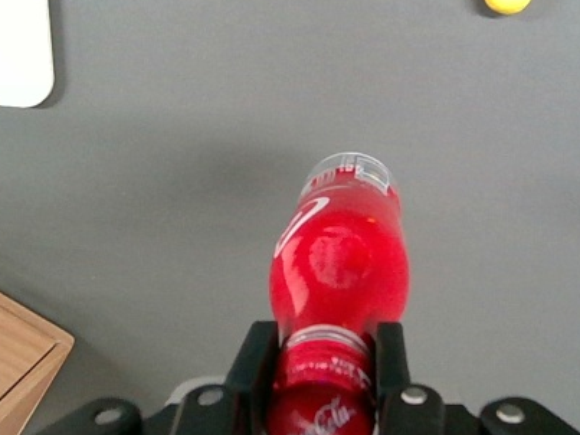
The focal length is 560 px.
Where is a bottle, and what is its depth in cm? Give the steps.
Position in the image: (338, 267)
Edges: (273, 309), (402, 311)
Size in pixels = √((402 - 273)² + (311 - 309)²) = 129 px
Real size ≈ 4.2 cm
Depth = focal length × real size / size in pixels = 560 × 4.2 / 129 = 18.2 cm
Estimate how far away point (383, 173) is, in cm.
27.2
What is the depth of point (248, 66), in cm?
54.8
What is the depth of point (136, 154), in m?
0.580
